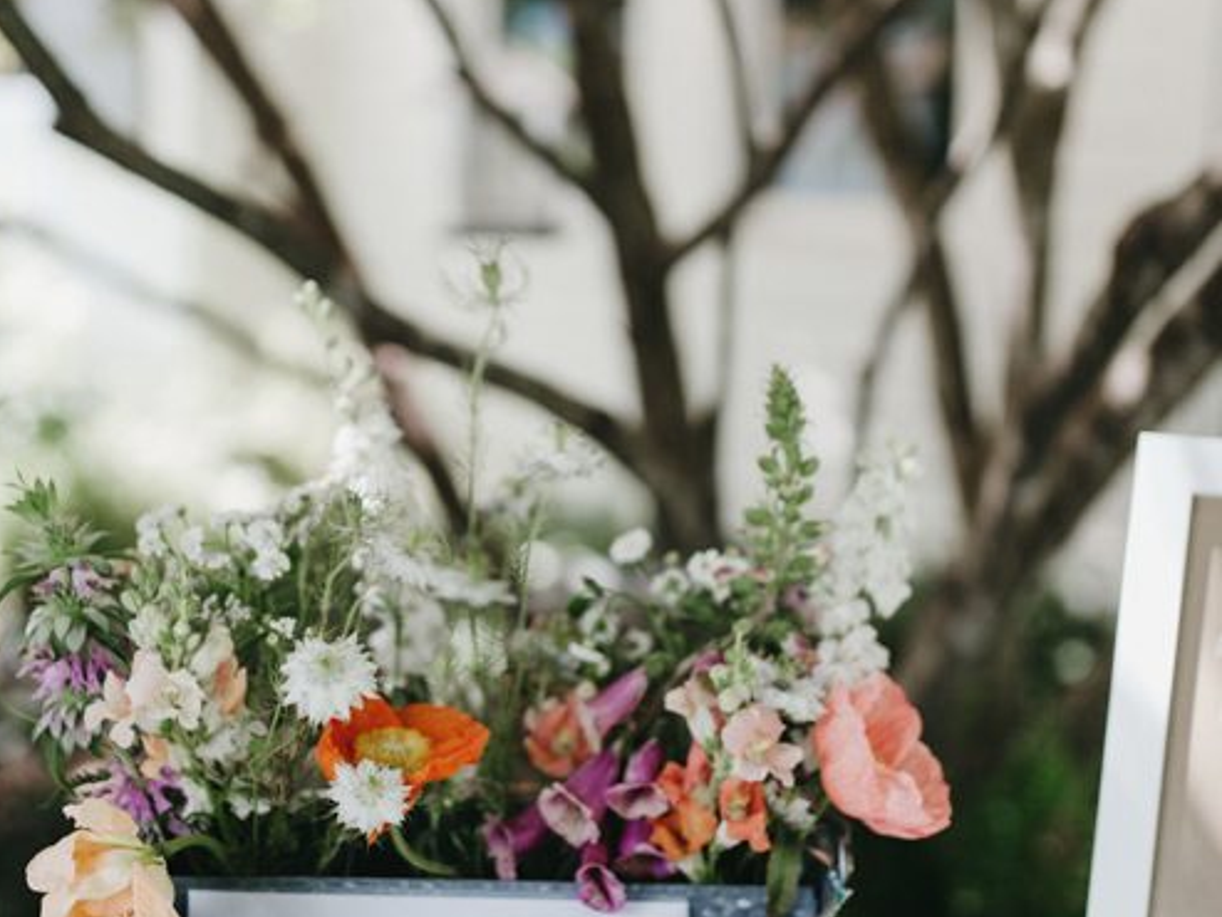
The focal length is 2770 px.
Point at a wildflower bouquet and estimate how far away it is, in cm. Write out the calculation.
Position in the image: (459, 692)
Endpoints: (35, 707), (883, 670)
Size in pixels = √((883 − 35)² + (707 − 670)²) = 849 px
True size ≈ 37.5 cm
Distance = focal length × true size ÷ size in pixels = 2770 × 37.5 ÷ 849 = 122.3 cm
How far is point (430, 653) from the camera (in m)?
1.319
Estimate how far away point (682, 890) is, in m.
1.222
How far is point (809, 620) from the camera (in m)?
1.261
